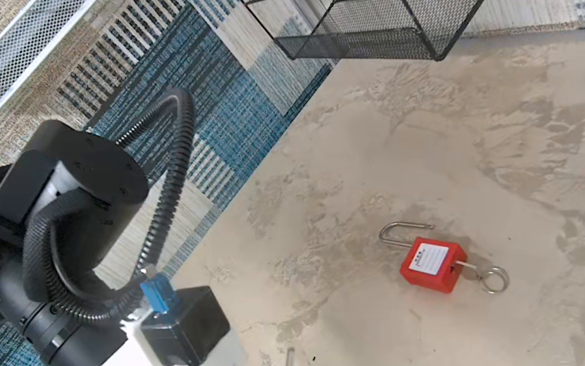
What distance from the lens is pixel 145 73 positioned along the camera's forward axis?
735 millimetres

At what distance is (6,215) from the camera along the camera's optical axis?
0.796ft

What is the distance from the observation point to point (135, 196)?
0.853 feet

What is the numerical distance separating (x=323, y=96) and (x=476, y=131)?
1.107ft

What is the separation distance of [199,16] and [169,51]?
0.248 ft

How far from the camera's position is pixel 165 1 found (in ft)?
2.400

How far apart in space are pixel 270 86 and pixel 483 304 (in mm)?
587

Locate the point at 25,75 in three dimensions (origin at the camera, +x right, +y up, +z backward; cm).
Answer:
(-34.6, 12.8, -56.6)

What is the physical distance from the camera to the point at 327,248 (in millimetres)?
527

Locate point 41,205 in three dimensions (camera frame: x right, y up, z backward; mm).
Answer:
(-141, -12, -240)

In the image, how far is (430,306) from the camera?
15.37 inches

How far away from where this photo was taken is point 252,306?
550 mm

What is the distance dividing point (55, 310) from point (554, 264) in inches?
14.10

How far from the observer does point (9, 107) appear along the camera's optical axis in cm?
64.6

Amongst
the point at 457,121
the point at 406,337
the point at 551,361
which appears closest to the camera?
the point at 551,361

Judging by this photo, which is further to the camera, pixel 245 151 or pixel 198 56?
pixel 245 151

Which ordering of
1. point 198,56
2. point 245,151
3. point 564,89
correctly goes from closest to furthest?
point 564,89
point 198,56
point 245,151

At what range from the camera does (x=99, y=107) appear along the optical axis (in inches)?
27.88

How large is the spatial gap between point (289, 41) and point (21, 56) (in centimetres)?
37.9

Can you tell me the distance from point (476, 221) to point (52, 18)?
595mm

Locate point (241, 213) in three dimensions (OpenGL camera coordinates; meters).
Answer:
(-0.086, -0.049, -0.715)

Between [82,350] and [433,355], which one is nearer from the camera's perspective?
[82,350]

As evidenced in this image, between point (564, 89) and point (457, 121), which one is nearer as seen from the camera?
point (564, 89)
